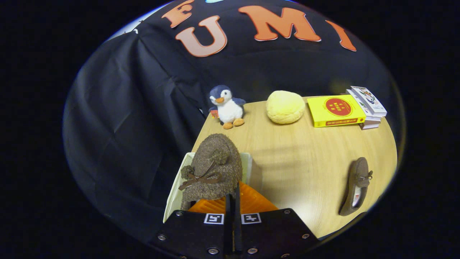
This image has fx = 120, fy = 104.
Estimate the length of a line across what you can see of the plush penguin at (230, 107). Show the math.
Physical span ≈ 15.1 cm
Edge pixels: (212, 107), (242, 107)
Apparent span = 242 − 212 = 30 px
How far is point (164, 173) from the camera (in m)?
0.69
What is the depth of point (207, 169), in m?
0.13
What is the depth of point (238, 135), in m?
0.54
